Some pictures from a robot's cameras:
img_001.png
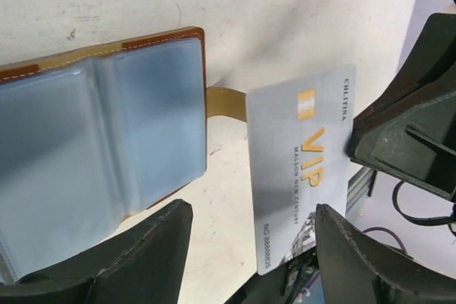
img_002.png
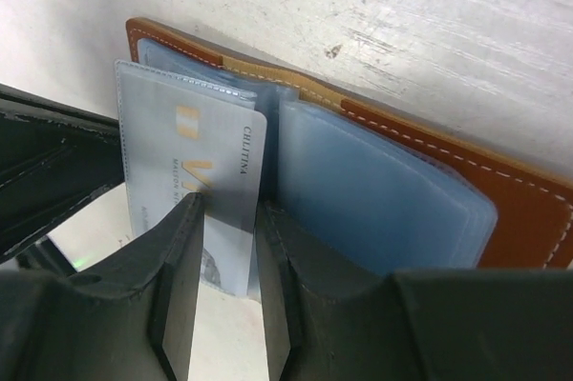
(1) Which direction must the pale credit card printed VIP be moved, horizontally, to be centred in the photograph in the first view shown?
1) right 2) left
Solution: 2) left
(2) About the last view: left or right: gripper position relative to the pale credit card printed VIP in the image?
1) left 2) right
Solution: 2) right
